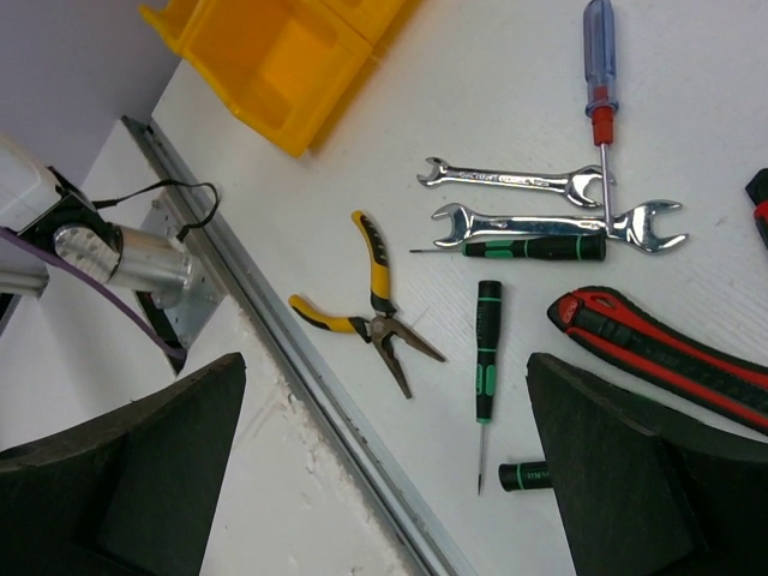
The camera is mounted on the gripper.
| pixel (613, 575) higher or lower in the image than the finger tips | lower |
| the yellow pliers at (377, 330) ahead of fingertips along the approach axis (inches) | 5.7 |
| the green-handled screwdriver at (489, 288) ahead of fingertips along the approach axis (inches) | 5.3 |
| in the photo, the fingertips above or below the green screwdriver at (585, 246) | below |
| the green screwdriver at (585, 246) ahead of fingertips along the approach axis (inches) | 5.3 |
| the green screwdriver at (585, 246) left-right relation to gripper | right |
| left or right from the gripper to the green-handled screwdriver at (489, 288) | right |
